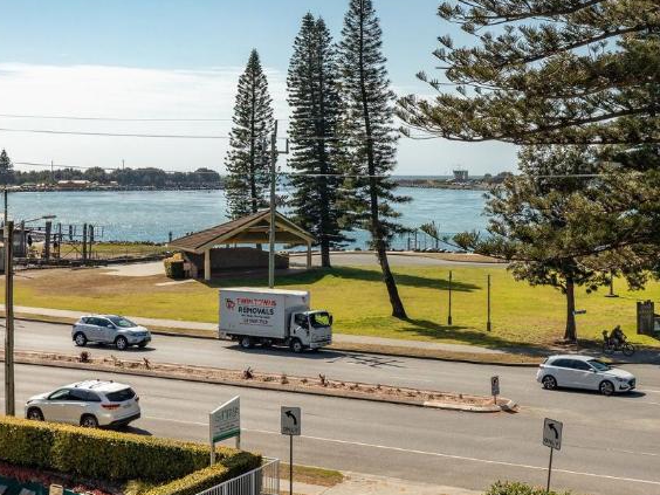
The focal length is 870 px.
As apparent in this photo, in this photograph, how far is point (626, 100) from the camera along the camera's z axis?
1472 cm

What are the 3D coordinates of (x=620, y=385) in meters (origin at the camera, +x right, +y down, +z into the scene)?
(10.35, 4.95, 30.27)

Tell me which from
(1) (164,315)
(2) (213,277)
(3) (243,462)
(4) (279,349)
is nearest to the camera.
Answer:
(3) (243,462)

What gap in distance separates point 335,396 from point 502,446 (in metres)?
7.81

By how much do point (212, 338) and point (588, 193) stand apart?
29448mm

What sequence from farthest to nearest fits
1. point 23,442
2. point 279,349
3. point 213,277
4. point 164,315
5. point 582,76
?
point 213,277, point 164,315, point 279,349, point 23,442, point 582,76

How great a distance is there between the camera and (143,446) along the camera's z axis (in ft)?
70.3

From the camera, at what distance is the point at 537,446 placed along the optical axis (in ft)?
79.1

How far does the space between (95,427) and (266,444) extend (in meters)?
4.93

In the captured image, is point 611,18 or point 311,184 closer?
point 611,18

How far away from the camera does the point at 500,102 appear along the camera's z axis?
610 inches

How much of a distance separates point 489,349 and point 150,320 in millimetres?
18382

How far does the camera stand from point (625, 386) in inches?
1191

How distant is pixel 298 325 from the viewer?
3930cm

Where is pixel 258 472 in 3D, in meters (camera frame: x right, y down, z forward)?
(-1.54, 4.94, 19.79)

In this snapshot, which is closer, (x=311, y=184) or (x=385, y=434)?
(x=385, y=434)

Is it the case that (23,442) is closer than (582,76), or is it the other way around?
(582,76)

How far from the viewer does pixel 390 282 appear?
4897 centimetres

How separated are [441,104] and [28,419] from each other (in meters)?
15.8

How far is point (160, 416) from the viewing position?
2836 centimetres

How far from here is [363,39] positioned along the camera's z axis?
58.5 m

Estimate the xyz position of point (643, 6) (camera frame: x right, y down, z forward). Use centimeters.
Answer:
(533, -411, 1414)

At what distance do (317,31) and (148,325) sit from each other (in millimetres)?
40123
